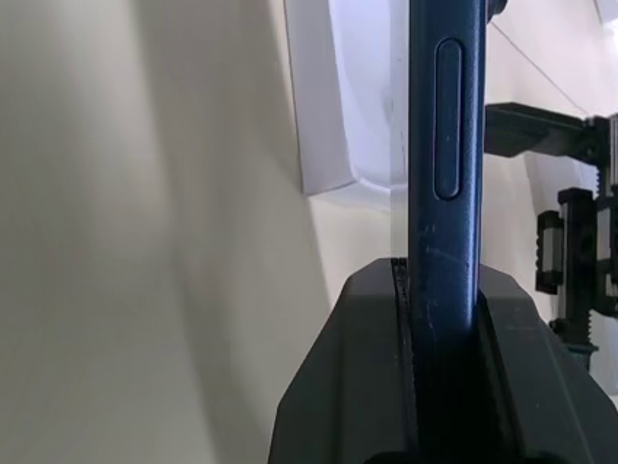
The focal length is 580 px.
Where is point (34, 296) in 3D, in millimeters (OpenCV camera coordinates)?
(-54, 13, 118)

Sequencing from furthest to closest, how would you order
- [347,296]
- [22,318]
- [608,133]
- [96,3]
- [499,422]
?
[608,133] → [96,3] → [22,318] → [347,296] → [499,422]

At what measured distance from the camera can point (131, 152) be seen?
5.56 inches

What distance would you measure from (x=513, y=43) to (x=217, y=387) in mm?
329

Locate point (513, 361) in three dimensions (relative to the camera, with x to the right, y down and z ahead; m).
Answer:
(0.024, 0.015, 0.066)

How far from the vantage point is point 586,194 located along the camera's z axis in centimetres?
23.4

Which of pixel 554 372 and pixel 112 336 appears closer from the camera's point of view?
pixel 554 372

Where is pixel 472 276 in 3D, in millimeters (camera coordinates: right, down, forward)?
(22, 6, 74)

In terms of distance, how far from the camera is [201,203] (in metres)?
0.154

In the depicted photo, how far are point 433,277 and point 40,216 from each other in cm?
8.6

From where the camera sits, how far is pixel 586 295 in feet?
0.746

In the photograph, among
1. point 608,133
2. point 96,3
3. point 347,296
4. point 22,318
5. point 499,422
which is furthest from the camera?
point 608,133

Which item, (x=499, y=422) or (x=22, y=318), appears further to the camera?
(x=22, y=318)

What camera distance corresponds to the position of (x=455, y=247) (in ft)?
0.240

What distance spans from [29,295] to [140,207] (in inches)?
1.27

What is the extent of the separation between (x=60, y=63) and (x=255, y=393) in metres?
0.092

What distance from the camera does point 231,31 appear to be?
0.574ft

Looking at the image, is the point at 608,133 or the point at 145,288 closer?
the point at 145,288

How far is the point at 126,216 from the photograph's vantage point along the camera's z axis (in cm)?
13.7

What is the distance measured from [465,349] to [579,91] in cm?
50.4

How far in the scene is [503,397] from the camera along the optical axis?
62 mm

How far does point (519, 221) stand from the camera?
0.319 meters

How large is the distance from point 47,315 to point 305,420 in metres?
0.076
